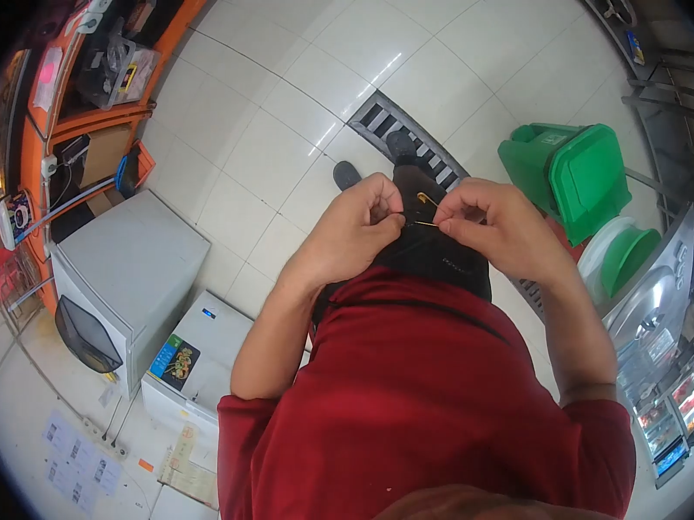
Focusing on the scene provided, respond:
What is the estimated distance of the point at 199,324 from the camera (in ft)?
4.78

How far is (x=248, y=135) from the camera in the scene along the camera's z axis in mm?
1169

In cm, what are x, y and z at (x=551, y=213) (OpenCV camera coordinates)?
(75.6, -18.1, 76.9)

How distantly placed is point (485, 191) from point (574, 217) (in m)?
0.83

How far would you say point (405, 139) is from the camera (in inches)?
44.04

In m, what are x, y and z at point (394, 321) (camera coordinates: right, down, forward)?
(0.046, 0.061, 0.257)

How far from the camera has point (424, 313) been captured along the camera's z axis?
10.12 inches

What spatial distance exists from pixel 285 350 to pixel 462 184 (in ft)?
0.84

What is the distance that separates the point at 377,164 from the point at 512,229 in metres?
1.07

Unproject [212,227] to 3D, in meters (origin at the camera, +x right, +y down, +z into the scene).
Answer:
(-0.820, -0.203, 1.463)

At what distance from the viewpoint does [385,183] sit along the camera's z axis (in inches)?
10.67

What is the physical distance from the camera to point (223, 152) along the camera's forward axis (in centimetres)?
121.0

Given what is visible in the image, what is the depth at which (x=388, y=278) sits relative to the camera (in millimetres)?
317

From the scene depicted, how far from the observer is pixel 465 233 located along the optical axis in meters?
0.23

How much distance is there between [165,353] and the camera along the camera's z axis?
1152 mm
